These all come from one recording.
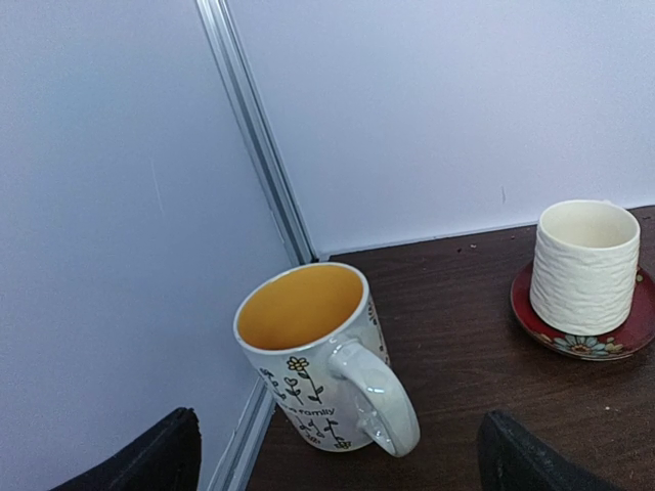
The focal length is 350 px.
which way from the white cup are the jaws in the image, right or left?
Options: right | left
left
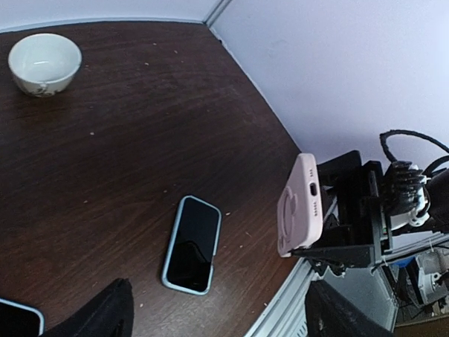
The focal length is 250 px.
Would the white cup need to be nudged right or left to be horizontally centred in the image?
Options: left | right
right
